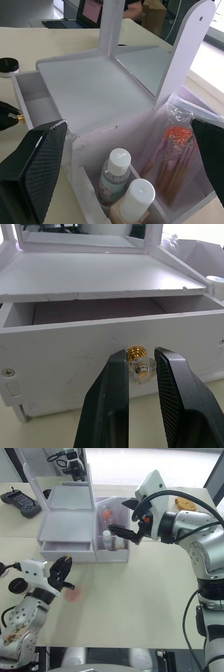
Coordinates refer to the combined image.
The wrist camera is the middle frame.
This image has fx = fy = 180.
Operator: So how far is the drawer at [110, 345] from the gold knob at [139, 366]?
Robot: Around 0.02m
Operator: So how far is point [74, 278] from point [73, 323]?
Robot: Around 0.06m
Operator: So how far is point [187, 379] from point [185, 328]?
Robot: Around 0.05m
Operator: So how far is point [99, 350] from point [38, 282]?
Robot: Around 0.07m
